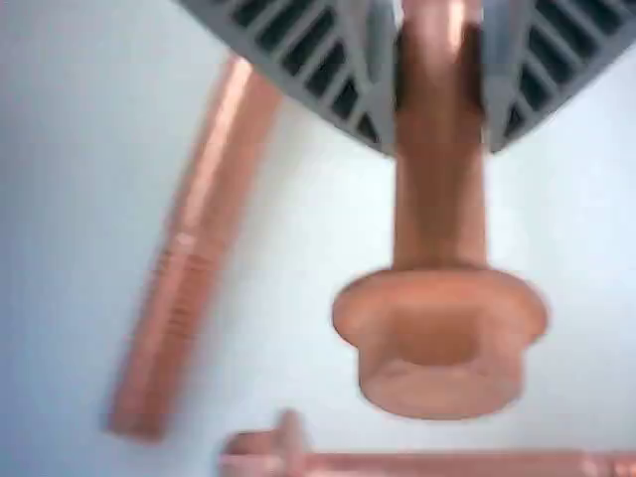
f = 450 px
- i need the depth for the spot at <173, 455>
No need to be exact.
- 22 cm
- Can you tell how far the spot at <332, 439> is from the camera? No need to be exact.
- 21 cm
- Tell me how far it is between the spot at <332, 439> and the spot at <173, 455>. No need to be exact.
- 8 cm
